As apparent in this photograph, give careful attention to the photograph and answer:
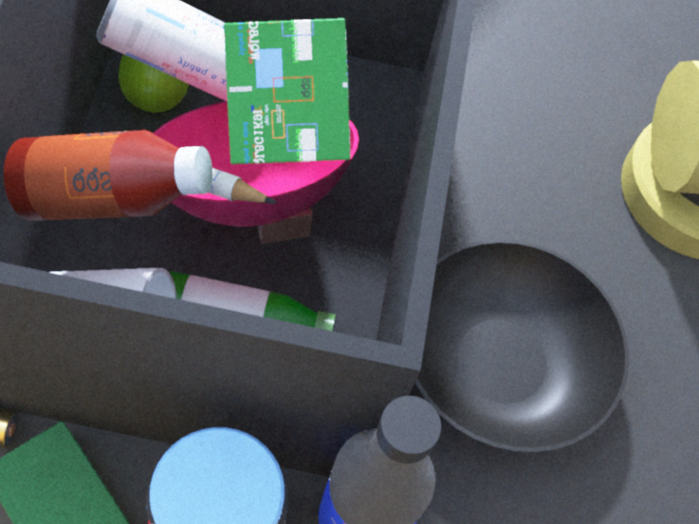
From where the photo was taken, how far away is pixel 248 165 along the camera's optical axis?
0.767 meters

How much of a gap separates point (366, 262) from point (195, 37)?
22.1 centimetres

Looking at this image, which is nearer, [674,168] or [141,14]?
[141,14]

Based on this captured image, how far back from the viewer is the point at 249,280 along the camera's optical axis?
0.759 metres

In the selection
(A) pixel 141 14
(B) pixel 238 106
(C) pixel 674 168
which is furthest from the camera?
(C) pixel 674 168

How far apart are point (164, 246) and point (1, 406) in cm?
17.3

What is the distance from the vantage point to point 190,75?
2.353 feet

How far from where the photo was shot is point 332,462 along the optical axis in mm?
664

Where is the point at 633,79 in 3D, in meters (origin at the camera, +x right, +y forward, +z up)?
(0.267, 0.909, 0.173)

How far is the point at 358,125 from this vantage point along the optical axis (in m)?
0.844

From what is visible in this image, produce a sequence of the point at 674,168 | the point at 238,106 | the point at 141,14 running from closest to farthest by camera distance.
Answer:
the point at 238,106 → the point at 141,14 → the point at 674,168

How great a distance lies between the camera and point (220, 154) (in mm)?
765

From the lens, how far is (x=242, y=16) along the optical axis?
2.820 feet

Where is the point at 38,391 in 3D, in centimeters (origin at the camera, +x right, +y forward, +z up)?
(-20.9, 64.3, -8.7)

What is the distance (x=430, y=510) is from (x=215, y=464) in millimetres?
205

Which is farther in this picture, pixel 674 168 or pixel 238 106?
pixel 674 168

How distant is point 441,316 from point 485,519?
15.8 centimetres

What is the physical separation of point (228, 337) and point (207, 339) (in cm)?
1.4

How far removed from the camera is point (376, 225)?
0.796m

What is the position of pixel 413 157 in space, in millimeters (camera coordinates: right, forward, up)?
(50, 753, 82)

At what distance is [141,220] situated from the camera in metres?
0.774

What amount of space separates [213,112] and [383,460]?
14.69 inches
